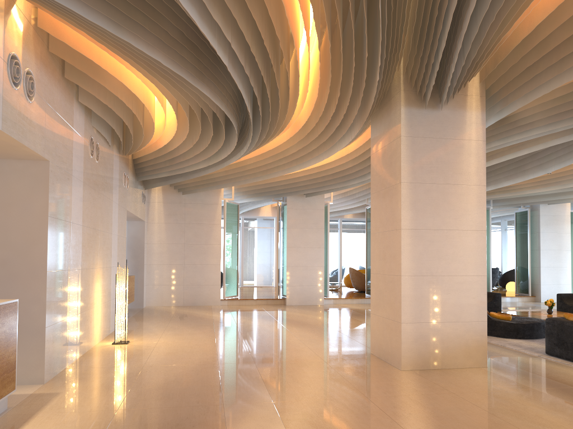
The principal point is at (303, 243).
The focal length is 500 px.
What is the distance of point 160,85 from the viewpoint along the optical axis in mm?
7270

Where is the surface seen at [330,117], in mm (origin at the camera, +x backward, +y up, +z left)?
(-8067, 2053, -435)

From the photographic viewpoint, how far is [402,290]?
6580mm

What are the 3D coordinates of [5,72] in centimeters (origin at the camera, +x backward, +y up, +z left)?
(-453, 156, 272)

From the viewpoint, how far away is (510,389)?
561 centimetres

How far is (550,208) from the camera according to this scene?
17916mm

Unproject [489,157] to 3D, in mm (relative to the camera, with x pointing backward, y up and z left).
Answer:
(-10525, 1812, -3938)

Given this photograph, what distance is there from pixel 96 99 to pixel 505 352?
7.49m

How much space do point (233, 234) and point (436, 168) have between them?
10666 millimetres

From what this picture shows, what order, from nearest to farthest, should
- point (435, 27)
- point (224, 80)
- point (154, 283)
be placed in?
point (435, 27), point (224, 80), point (154, 283)

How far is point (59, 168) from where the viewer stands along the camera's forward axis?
619cm

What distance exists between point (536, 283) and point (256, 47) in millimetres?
15785

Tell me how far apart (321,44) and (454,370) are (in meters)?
5.47

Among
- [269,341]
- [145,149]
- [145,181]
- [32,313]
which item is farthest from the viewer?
[145,181]

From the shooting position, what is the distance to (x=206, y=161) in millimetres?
10883

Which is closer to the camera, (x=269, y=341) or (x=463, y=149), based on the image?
(x=463, y=149)

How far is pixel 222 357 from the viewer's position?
291 inches

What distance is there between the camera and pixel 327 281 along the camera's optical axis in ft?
54.7

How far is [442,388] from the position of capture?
564 cm

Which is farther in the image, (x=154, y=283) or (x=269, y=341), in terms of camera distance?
(x=154, y=283)

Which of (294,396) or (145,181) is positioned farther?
(145,181)

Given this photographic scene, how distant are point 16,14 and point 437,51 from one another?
423 centimetres

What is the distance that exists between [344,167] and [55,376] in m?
8.34
